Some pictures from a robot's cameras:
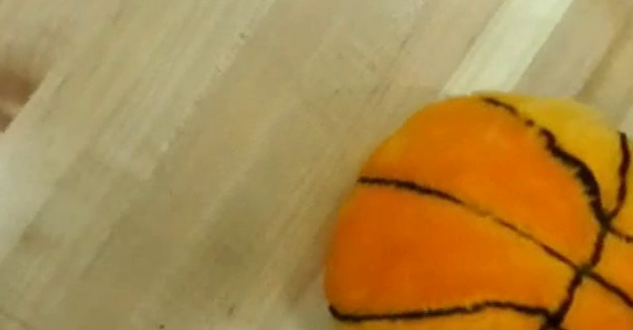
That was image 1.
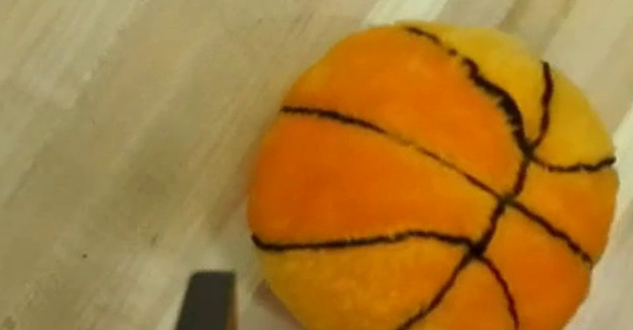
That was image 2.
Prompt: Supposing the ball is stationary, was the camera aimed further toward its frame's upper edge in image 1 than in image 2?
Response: yes

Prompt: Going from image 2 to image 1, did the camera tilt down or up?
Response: up

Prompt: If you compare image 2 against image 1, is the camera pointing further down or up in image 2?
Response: down

